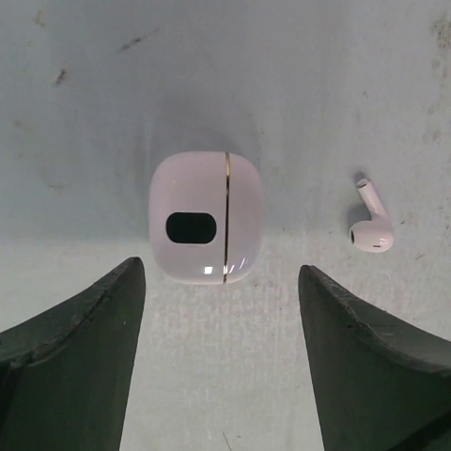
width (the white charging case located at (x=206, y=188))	0.043 m
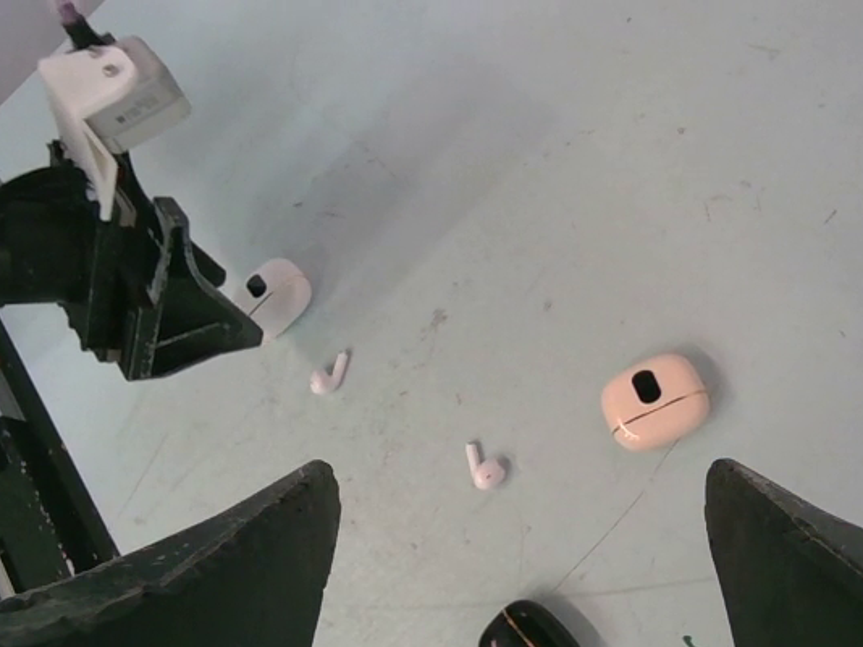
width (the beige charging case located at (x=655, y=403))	0.052 m
